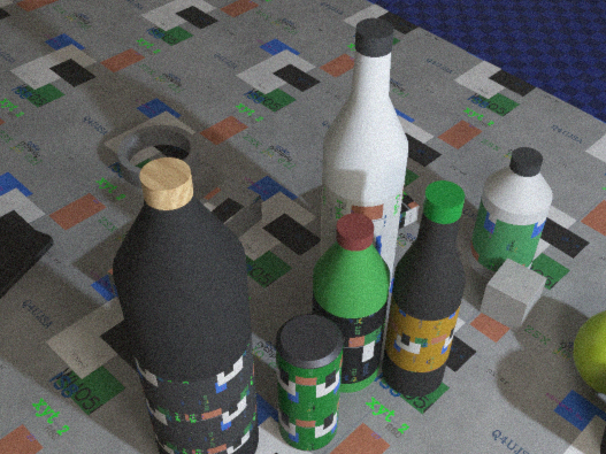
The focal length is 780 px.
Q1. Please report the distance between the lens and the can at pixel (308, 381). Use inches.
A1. 23.8 inches or so.

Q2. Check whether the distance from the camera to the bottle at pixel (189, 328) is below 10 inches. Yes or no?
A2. no

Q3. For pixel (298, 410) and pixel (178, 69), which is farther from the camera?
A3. Pixel (178, 69).

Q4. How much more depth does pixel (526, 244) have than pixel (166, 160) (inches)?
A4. By about 11.9 inches.

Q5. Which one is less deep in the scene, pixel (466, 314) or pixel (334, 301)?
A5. Pixel (334, 301) is closest.

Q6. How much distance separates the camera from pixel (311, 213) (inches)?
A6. Roughly 35.4 inches from the viewpoint.

